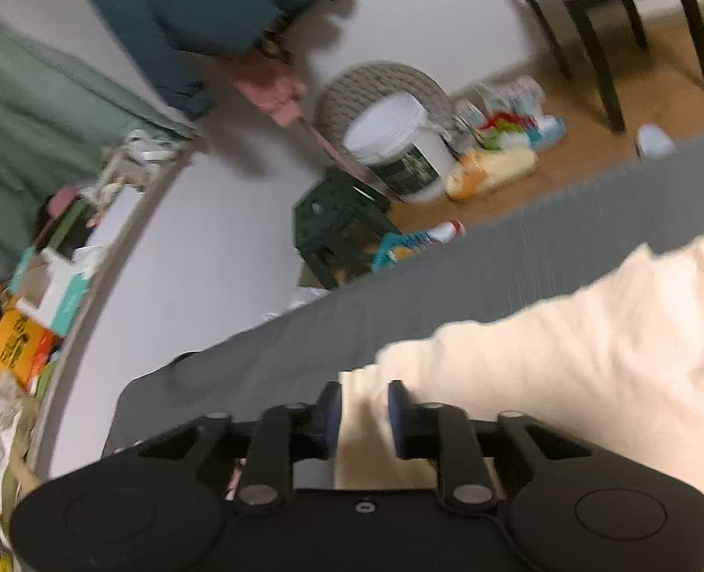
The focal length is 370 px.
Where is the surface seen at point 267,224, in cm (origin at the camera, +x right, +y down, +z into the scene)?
(-26.8, -19.4, 112.4)

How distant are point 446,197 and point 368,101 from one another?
19.11 inches

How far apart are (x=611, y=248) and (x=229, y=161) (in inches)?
44.18

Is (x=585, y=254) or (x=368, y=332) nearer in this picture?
(x=585, y=254)

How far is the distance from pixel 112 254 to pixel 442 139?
3.006 ft

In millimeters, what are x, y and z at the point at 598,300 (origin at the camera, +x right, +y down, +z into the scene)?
(108, 5, 135)

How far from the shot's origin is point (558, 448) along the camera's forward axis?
72 millimetres

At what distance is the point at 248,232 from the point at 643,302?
41.15 inches

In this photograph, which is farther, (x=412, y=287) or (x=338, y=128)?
(x=338, y=128)

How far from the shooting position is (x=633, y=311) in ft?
0.393

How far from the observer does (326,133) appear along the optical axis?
1.241 m

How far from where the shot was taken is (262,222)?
1.113 meters

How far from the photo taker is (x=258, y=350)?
0.310 m

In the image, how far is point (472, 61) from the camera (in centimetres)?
103.2

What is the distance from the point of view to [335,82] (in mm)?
1126

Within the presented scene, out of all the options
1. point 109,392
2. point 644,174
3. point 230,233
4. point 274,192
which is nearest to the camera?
point 644,174

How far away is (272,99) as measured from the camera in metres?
0.904

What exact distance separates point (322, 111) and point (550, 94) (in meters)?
0.776

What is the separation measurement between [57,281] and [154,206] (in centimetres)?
31.4

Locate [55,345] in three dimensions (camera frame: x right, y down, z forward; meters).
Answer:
(-0.676, 0.123, 0.621)

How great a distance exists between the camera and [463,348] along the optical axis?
172 mm

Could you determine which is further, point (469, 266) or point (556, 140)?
point (556, 140)

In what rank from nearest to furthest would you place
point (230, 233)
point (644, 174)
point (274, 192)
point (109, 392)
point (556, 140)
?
point (644, 174)
point (109, 392)
point (556, 140)
point (230, 233)
point (274, 192)
